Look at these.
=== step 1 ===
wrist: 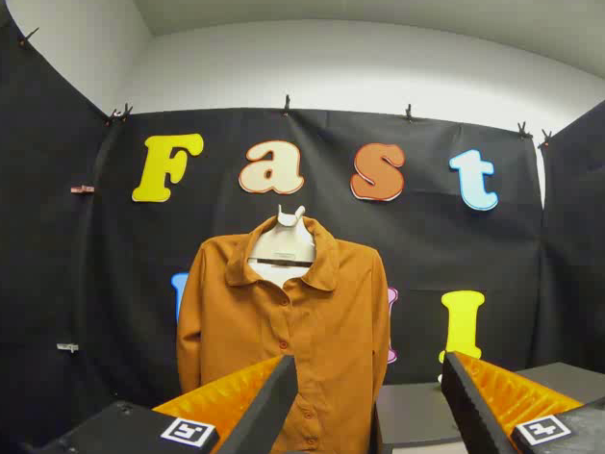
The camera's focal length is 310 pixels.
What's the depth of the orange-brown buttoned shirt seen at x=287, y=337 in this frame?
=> 22.7in
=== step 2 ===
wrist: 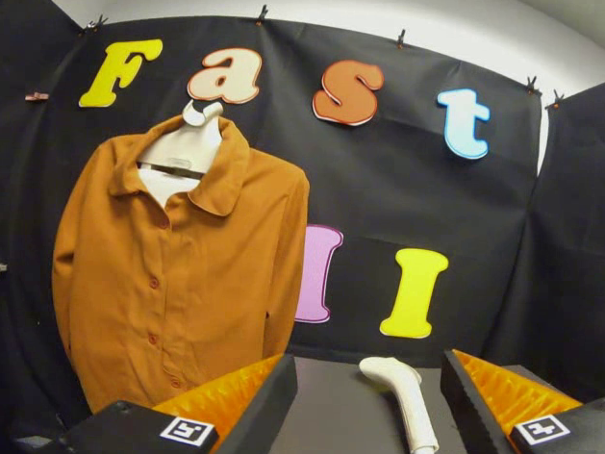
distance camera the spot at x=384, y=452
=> 10.7in
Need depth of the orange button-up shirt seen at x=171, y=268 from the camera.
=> 17.1in
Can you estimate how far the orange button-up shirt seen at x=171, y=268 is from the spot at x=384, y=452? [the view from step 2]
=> 15.6in
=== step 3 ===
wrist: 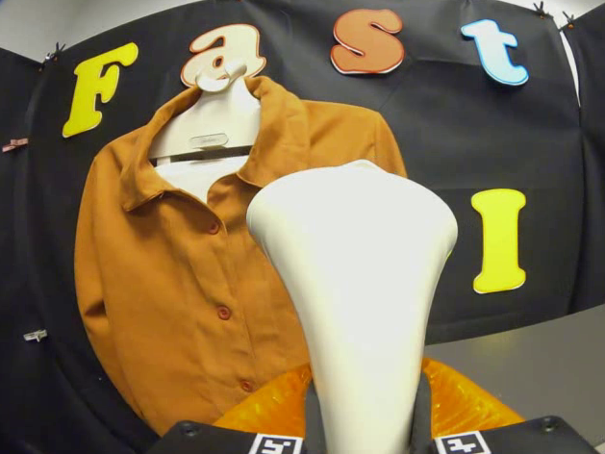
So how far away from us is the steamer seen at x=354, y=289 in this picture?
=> 4.3in
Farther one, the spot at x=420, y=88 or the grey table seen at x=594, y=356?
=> The spot at x=420, y=88
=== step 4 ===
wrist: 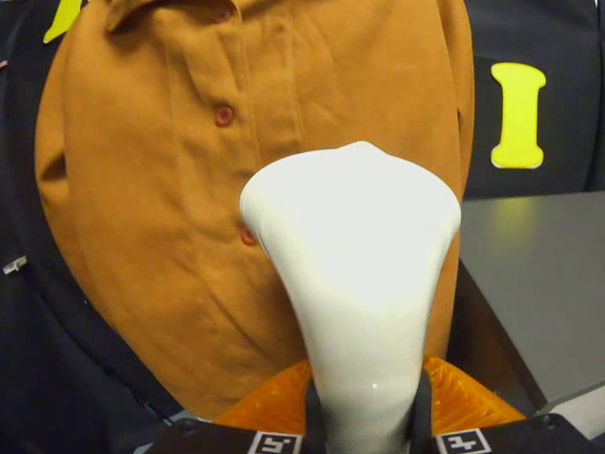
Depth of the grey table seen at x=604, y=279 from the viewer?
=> 6.6in
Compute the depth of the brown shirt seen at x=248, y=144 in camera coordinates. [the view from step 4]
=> 8.7in
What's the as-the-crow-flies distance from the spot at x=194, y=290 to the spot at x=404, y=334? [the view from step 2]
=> 27.3in
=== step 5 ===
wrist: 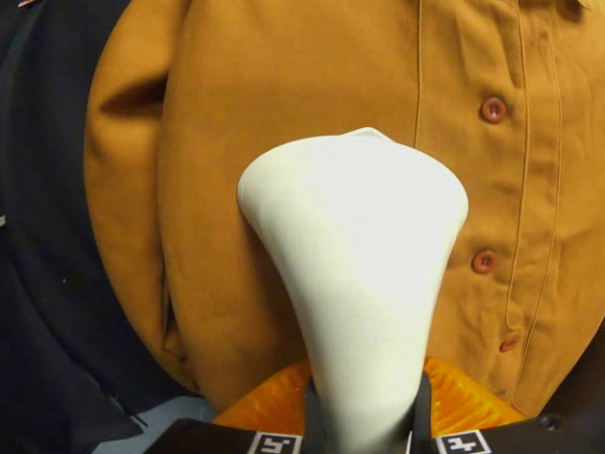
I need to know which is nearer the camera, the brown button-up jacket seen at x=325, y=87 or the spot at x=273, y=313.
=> The brown button-up jacket seen at x=325, y=87
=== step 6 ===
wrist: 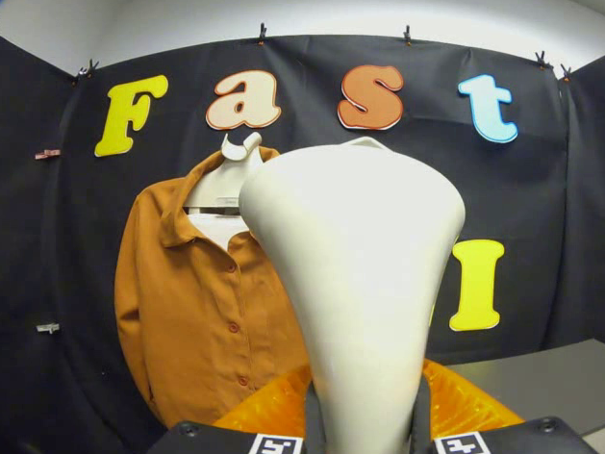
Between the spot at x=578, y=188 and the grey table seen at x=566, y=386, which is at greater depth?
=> The spot at x=578, y=188
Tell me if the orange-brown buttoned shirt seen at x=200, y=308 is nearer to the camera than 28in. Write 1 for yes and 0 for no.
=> 1
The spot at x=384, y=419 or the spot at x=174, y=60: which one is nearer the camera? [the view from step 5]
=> The spot at x=384, y=419
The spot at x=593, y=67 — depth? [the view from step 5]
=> 4.7in
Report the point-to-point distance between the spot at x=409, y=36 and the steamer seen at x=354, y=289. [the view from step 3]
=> 33.6in
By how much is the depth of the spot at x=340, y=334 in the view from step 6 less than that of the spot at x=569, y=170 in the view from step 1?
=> 30.3in
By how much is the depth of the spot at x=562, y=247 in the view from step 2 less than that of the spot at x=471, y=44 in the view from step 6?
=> 8.1in
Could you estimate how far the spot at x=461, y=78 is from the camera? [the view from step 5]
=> 5.0in
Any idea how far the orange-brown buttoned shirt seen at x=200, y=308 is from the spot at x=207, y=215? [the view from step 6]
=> 6.2in
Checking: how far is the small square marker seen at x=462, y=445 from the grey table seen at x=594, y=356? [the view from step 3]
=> 16.3in
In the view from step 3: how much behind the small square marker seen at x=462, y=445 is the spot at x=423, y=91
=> 24.4in
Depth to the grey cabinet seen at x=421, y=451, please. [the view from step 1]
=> 13.1in
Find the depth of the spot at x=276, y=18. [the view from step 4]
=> 7.6in
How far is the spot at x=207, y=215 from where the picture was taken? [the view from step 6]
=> 18.5in
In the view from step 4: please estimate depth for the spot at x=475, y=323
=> 8.5in
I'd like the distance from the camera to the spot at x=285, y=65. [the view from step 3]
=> 27.3in
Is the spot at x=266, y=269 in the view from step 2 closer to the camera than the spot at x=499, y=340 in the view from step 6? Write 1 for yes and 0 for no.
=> 1
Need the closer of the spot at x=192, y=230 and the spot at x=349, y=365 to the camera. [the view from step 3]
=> The spot at x=349, y=365
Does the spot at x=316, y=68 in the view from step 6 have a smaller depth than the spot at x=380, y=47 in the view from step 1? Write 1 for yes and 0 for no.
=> 1
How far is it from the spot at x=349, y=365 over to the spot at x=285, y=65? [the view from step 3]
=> 31.0in
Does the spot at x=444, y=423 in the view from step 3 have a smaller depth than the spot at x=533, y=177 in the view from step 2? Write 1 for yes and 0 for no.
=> 1
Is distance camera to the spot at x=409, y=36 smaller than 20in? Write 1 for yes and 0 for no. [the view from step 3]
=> 0
